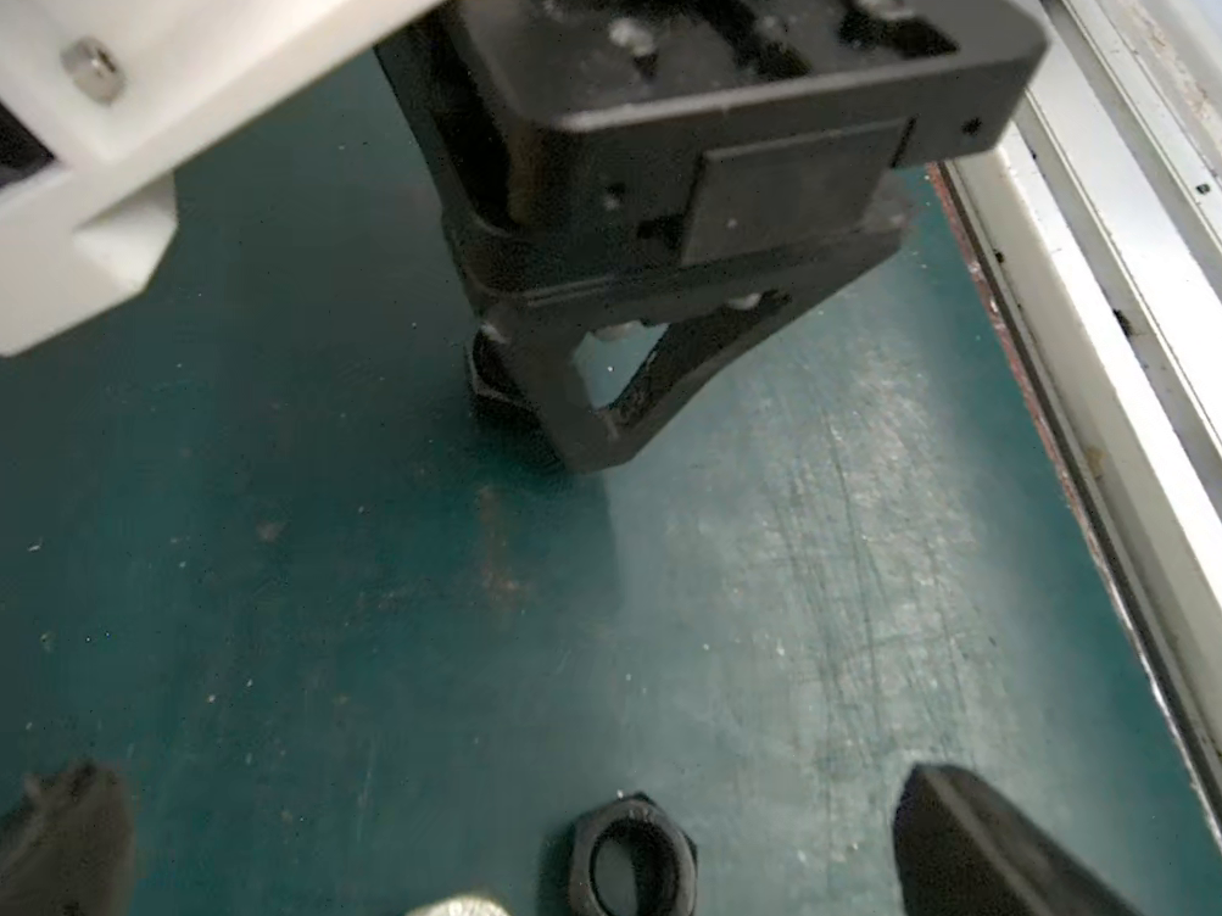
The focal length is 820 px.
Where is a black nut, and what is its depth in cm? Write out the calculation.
Location: (628, 820)
Edges: (572, 908), (693, 843)
Span in pixels = √((693 - 572)² + (908 - 843)²) = 137 px
Actual span ≈ 2.2 cm
Distance from the camera = focal length × actual span / span in pixels = 820 × 2.2 / 137 = 13.2 cm
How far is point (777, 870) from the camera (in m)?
0.144
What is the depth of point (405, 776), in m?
0.151
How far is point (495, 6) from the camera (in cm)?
9.2
